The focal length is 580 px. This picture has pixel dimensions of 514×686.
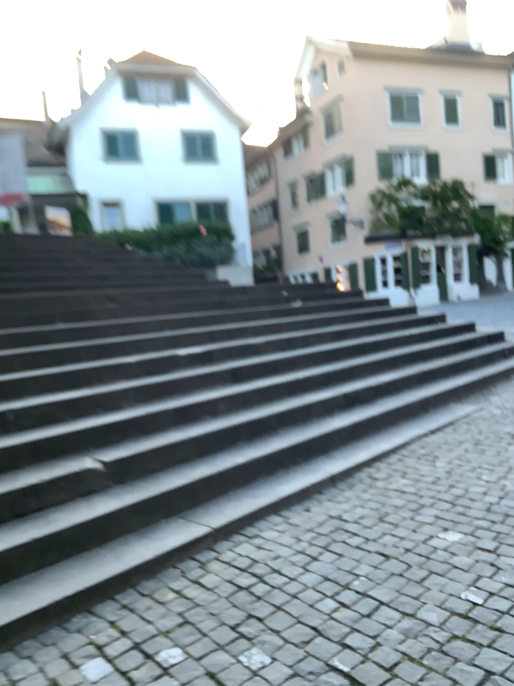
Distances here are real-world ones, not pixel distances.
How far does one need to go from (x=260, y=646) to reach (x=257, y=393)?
8.89ft

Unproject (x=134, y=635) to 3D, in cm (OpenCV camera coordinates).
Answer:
(-46, 114, 220)

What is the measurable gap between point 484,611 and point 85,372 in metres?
3.10

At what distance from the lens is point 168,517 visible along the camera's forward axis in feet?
10.1

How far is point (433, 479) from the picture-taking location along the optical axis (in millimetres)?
3570

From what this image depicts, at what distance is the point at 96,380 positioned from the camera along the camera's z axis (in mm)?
4246

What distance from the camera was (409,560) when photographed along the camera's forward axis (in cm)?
260

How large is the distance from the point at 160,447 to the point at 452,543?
5.92 feet

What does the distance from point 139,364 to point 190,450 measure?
1.26 metres

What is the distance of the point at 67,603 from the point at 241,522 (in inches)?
39.7

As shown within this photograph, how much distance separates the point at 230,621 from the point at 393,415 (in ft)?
9.85

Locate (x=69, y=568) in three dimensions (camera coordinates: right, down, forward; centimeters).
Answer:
(-83, 103, 256)

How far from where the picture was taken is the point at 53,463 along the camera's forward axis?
3207 millimetres

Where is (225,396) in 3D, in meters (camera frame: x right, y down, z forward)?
(-0.24, 0.48, 4.51)

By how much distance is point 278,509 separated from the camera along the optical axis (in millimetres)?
3270

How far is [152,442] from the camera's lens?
11.8ft

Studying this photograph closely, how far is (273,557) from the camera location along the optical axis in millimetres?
2717

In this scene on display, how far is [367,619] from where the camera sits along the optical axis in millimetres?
2199
